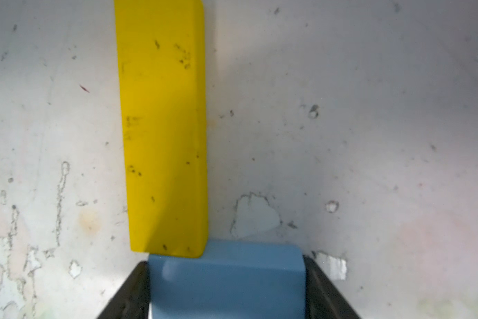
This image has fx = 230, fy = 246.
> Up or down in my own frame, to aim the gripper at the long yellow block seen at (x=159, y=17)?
up
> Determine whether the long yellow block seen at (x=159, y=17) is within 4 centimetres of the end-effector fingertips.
no
